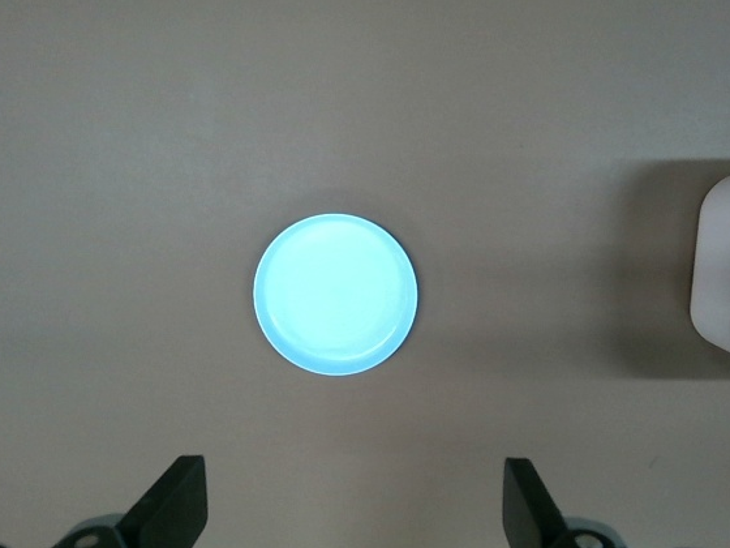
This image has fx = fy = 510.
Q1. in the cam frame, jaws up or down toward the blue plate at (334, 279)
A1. up

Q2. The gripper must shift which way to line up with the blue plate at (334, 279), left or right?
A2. left

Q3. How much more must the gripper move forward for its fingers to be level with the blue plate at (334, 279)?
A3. approx. 429 millimetres

